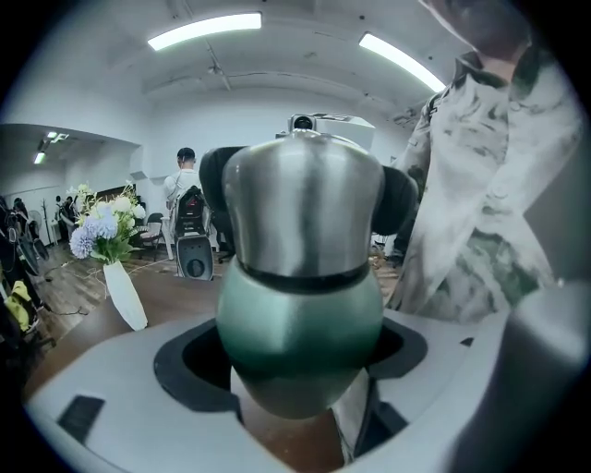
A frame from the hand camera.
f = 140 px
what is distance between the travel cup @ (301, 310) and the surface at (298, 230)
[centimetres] Close to 3.7 centimetres.
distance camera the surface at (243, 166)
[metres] That's 0.059 metres.
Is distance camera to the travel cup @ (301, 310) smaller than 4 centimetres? no
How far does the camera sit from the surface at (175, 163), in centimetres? Depth: 191.9 centimetres.
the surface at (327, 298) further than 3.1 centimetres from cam yes
